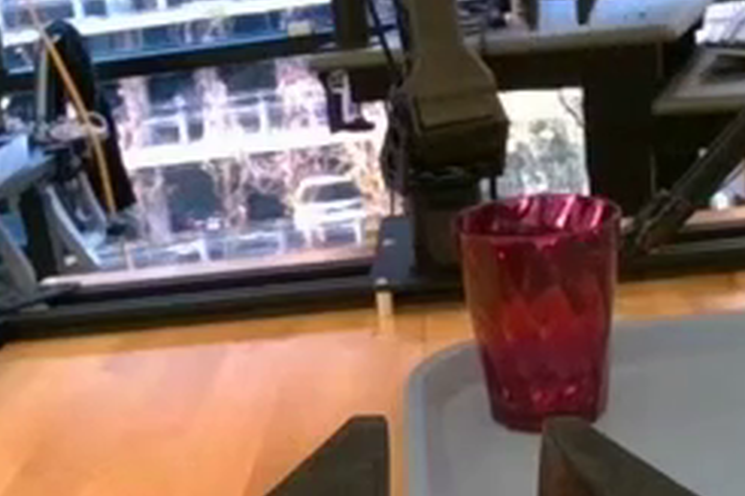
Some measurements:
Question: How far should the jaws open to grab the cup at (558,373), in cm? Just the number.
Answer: 7.4

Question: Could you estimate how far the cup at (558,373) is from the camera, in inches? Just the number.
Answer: 20.8

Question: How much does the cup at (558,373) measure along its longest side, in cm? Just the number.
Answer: 13.6

